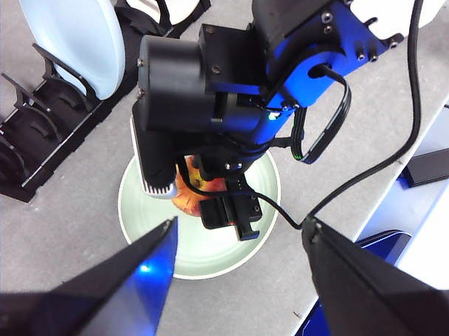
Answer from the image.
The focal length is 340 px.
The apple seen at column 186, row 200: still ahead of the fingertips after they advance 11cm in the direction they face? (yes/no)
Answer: yes
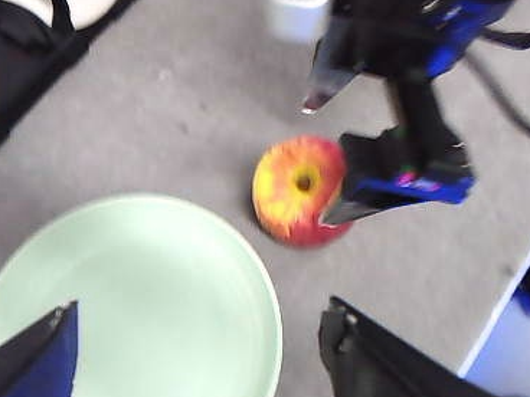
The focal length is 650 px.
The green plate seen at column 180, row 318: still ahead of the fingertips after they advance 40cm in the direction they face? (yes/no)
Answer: no
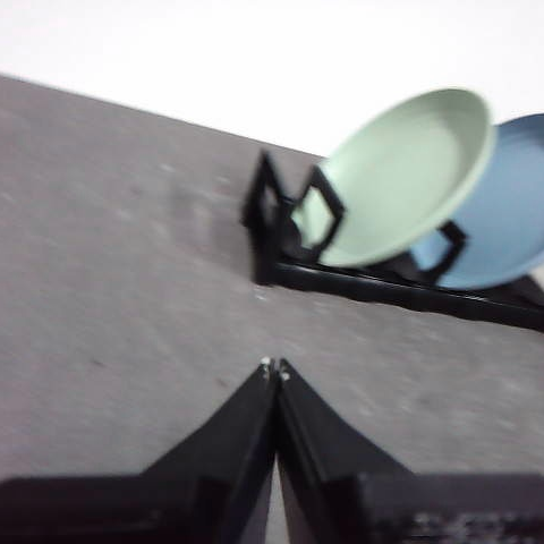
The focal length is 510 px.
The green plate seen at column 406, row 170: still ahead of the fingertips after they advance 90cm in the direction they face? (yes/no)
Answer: no
